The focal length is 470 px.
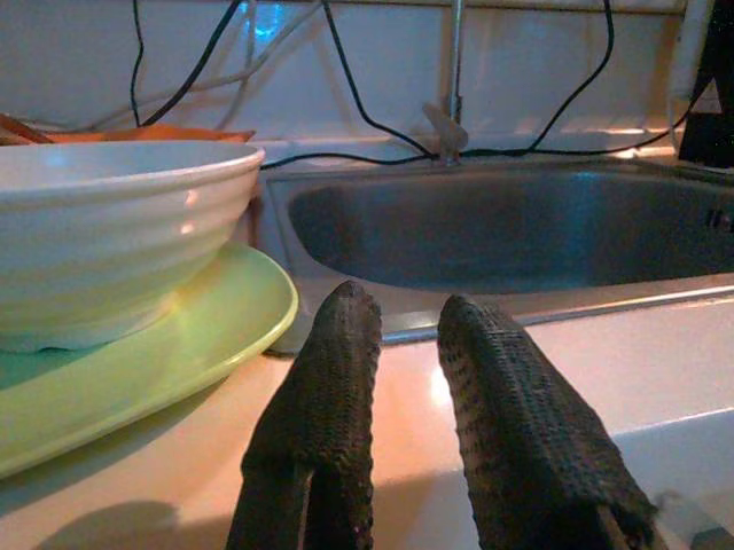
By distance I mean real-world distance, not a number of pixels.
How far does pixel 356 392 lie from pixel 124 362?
0.133 m

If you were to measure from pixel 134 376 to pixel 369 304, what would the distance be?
4.17 inches

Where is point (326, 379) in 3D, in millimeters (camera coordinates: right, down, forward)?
(-7, 16, 70)

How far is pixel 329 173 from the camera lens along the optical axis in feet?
1.830

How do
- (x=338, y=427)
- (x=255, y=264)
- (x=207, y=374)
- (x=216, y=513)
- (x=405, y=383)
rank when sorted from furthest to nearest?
(x=255, y=264) > (x=405, y=383) > (x=207, y=374) > (x=216, y=513) > (x=338, y=427)

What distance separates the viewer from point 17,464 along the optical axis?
0.113 metres

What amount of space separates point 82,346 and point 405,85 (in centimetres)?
52.6

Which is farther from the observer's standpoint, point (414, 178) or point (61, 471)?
point (414, 178)

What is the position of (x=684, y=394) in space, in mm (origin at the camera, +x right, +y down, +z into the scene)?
(113, 43, 167)

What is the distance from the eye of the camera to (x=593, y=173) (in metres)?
0.591

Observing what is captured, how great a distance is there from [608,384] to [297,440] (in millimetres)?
149

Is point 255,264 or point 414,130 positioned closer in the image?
point 255,264

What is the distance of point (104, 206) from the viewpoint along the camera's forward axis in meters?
0.130

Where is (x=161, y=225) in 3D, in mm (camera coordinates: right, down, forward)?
(-69, -16, 149)

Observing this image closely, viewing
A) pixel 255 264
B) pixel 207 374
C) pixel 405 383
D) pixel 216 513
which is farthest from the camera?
pixel 255 264

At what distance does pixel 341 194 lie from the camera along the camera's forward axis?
1.754ft

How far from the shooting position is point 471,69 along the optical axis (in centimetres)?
61.7

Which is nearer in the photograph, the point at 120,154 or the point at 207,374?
the point at 207,374

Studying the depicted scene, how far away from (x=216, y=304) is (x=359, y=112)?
0.458 metres

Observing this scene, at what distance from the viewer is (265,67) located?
1.819ft

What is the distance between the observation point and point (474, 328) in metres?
0.084

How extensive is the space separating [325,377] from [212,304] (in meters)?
0.150

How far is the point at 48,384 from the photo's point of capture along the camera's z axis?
0.507ft
